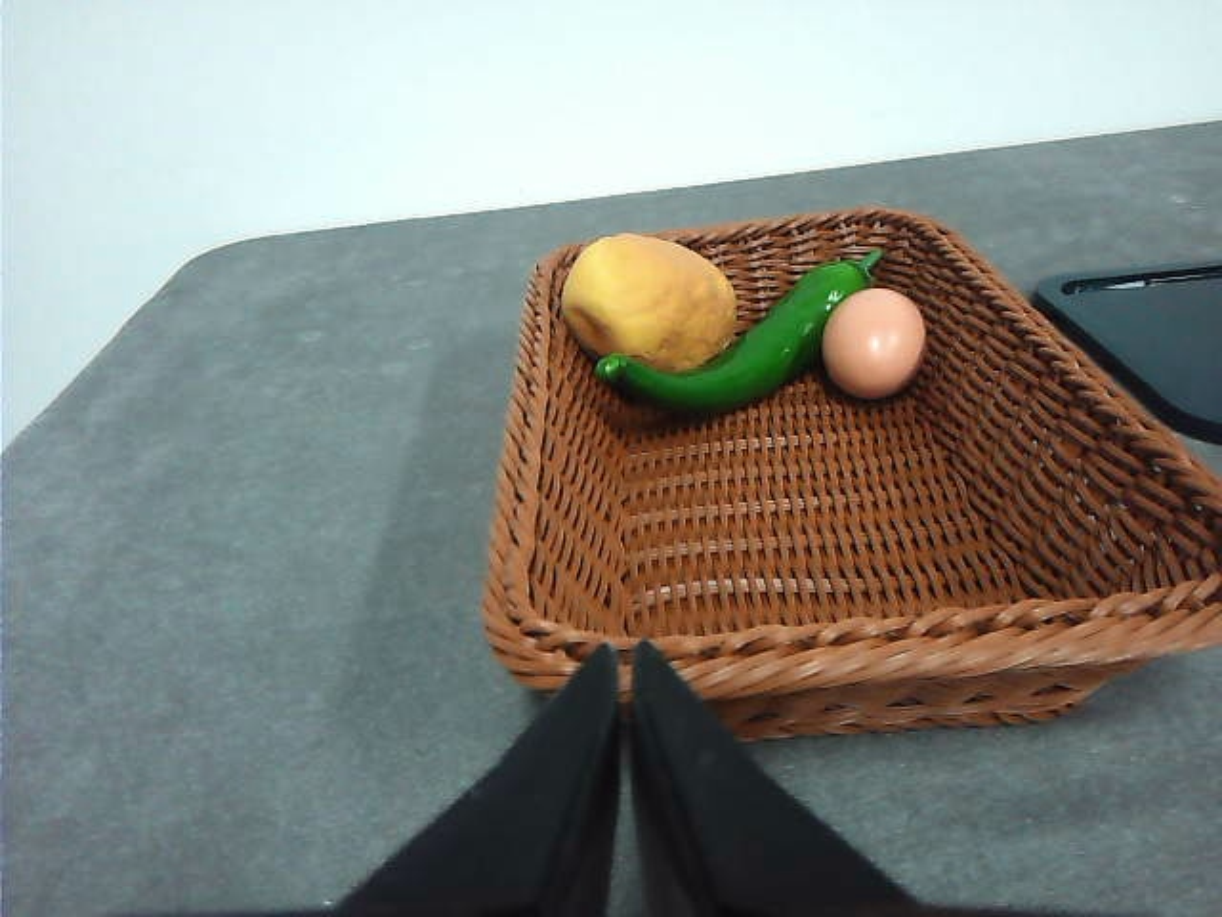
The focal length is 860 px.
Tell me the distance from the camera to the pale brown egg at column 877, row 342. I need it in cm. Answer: 36.0 cm
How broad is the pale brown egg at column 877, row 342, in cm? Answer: 4.3 cm
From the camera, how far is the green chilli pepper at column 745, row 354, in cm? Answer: 37.9 cm
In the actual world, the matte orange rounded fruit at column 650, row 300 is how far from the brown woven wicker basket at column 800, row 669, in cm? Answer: 19.2 cm
